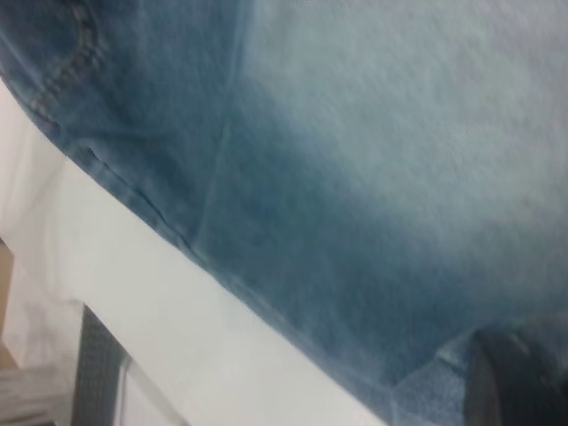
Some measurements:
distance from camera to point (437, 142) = 22.8cm
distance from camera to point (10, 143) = 47.1cm
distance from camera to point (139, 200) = 31.3cm
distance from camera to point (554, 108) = 20.5cm
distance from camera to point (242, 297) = 28.2cm
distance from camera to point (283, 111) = 27.0cm
